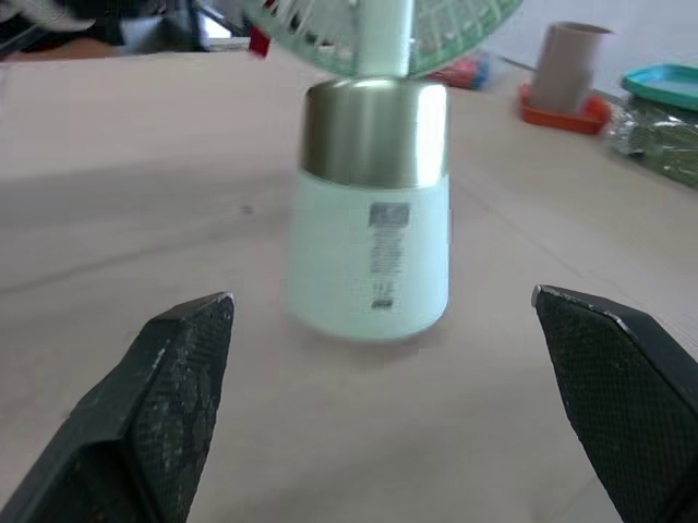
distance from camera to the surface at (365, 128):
0.166 m.
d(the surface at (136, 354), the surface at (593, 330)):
0.078 m.
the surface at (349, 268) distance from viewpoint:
0.187 m.
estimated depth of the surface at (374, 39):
0.165 m.
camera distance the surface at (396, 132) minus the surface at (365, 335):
-0.029 m.
